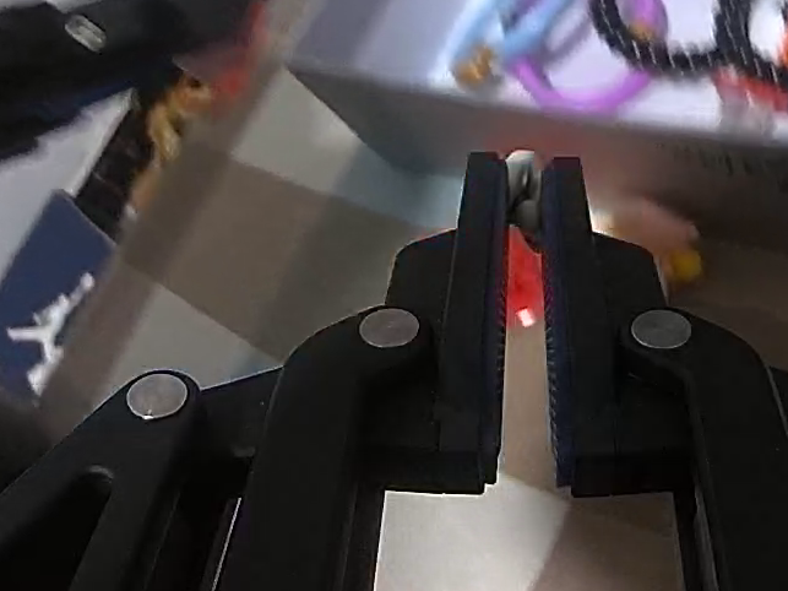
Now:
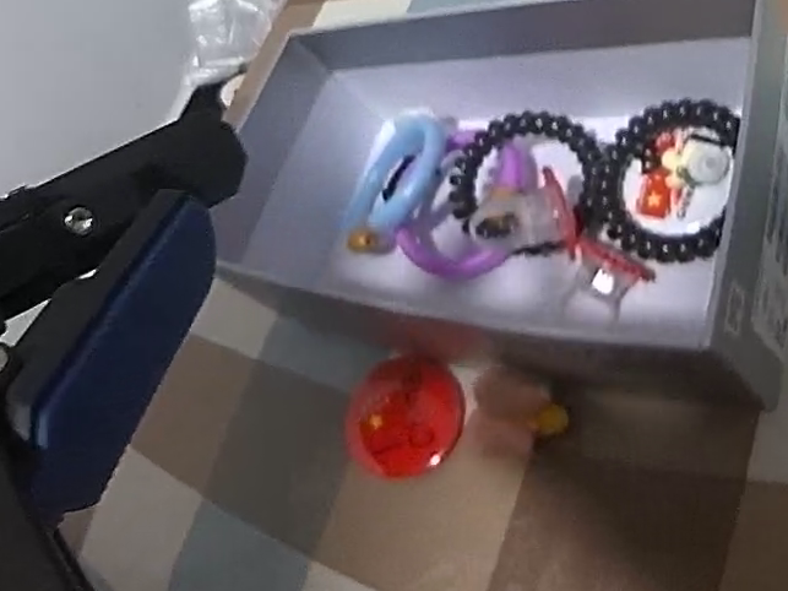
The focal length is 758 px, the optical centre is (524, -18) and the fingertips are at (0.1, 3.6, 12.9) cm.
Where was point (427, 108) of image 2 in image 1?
out of view
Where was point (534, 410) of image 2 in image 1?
[673, 250]
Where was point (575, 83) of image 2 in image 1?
out of view
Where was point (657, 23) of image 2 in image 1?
out of view
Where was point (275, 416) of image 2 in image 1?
[354, 255]
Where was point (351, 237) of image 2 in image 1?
[459, 64]
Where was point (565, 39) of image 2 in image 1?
out of view
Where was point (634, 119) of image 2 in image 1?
out of view
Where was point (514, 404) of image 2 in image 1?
[657, 238]
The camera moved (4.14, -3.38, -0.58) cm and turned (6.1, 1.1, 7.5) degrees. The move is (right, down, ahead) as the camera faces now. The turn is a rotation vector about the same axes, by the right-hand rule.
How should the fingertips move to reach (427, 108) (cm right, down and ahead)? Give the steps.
Match in image 1: out of view, so can't triangulate
Estimated depth ≈ 28.6 cm
Right of the camera = (x - centre x) × depth / focal length = (427 - 524) × 28.6 / 758 = -3.7 cm
Down from the camera = (y - centre y) × depth / focal length = (108 - (-18)) × 28.6 / 758 = 4.8 cm
From the fingertips = (right, down, depth) - fingertips = (-3.7, 4.8, 28.6) - (0.1, 3.6, 12.9) = (-3.8, 1.2, 15.7) cm
Between the fingers? no
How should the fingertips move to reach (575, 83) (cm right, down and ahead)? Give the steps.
Match in image 1: out of view, so can't triangulate
Estimated depth ≈ 24.8 cm
Right of the camera = (x - centre x) × depth / focal length = (575 - 524) × 24.8 / 758 = 1.7 cm
Down from the camera = (y - centre y) × depth / focal length = (83 - (-18)) × 24.8 / 758 = 3.3 cm
From the fingertips = (right, down, depth) - fingertips = (1.7, 3.3, 24.8) - (0.1, 3.6, 12.9) = (1.6, -0.3, 11.9) cm
Between the fingers? no
